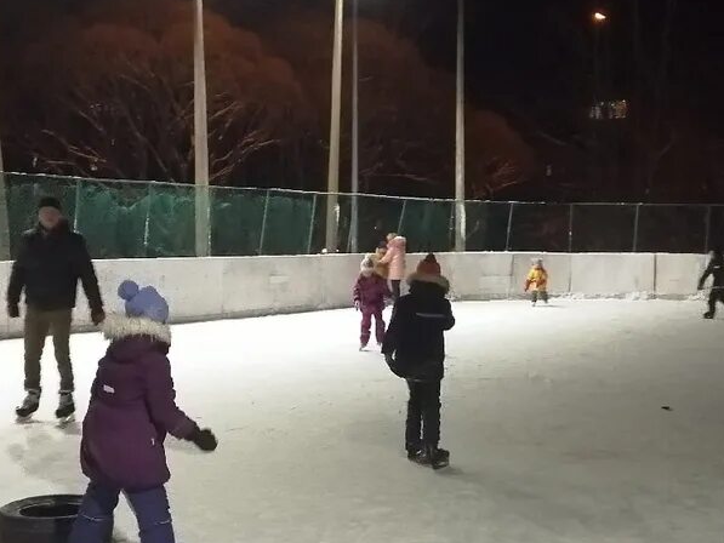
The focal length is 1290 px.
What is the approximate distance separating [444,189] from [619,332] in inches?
1033

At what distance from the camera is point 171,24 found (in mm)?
41233

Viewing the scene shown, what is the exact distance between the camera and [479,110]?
50.9m

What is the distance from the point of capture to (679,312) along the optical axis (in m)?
25.6

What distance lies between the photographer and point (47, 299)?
9878 millimetres

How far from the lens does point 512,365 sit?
15.0 metres

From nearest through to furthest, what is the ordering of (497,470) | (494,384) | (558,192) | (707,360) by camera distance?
(497,470) < (494,384) < (707,360) < (558,192)

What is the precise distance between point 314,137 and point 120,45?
7054 millimetres

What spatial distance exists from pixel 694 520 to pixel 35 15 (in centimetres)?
3781

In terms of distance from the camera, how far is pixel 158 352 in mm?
5712

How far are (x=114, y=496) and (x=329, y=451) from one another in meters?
3.47

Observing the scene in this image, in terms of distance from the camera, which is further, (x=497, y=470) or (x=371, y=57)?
(x=371, y=57)

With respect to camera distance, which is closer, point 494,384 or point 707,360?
point 494,384

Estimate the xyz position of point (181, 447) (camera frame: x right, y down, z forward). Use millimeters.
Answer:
(-1319, 1291, 9382)

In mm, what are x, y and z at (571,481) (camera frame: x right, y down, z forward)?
(1378, 1381, 8347)

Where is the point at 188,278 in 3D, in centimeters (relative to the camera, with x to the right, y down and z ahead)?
(-274, 11, 2047)

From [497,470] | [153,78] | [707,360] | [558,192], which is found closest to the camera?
[497,470]

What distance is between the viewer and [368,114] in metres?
44.9

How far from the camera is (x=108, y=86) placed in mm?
39596

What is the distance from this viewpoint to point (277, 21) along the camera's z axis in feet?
149

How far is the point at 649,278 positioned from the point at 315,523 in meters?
25.2

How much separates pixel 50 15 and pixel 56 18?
35 cm

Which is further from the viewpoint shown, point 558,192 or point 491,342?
point 558,192
